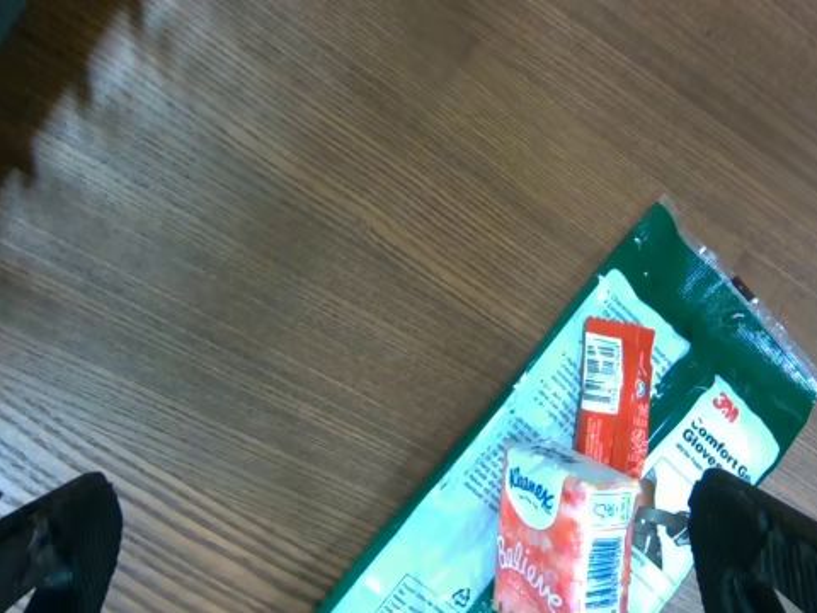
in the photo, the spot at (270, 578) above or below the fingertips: below
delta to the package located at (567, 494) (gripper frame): right: 5.5 cm, down: 6.9 cm, forward: 7.1 cm
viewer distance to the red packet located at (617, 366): 23.0 cm
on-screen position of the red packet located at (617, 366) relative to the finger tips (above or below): above
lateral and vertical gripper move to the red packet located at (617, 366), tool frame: right: 8.7 cm, down: 5.1 cm
